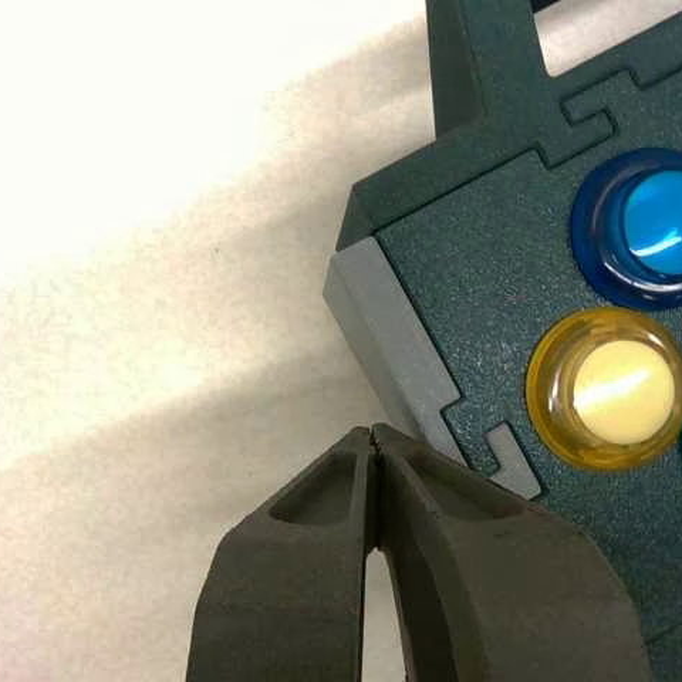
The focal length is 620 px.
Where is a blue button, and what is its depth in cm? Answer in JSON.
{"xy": [674, 216], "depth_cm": 11.7}
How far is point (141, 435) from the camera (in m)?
0.210
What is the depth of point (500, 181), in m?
0.125
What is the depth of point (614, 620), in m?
0.070
